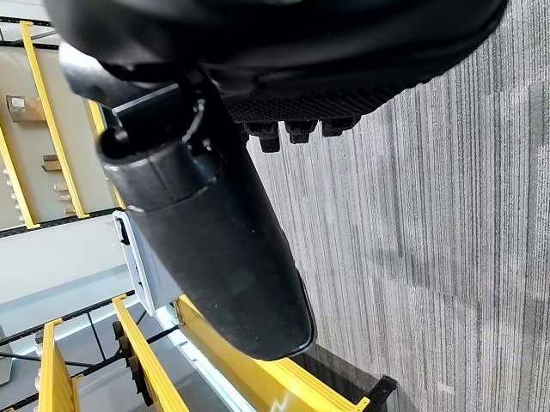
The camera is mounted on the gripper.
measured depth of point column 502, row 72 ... 46.7 cm
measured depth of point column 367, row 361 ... 88.7 cm
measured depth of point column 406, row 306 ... 73.0 cm
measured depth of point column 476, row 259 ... 57.4 cm
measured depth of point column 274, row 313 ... 8.4 cm
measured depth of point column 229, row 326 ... 8.3 cm
